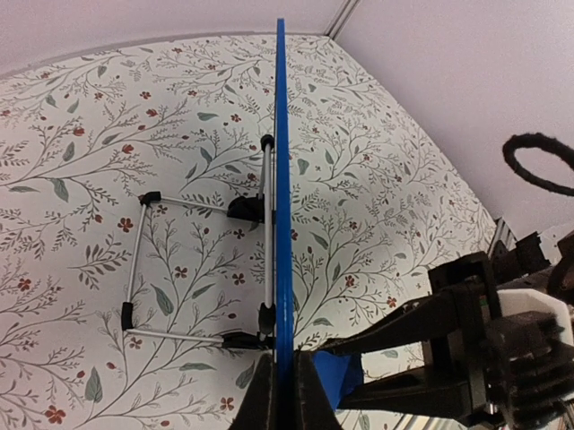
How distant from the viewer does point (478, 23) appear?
53.7 centimetres

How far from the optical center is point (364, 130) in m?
0.58

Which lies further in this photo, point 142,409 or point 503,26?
point 503,26

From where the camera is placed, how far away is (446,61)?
0.64 metres

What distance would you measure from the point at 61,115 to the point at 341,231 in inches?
16.48

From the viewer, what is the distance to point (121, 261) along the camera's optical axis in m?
0.28

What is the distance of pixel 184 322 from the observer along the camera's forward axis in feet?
0.90

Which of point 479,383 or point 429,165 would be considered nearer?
point 479,383

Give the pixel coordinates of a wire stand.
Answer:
(143, 269)

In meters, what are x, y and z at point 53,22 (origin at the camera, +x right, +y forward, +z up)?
(-0.361, 0.319, 0.295)

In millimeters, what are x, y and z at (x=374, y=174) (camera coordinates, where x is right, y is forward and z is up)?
(158, 518, 65)

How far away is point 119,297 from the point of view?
25.7 cm

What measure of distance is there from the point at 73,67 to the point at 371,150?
54.2 centimetres

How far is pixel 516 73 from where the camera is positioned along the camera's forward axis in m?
0.53

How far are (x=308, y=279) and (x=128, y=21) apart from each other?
0.52m

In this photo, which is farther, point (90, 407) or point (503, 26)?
point (503, 26)

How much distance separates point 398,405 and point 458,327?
50 mm

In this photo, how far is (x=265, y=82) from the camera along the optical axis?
52.5 centimetres
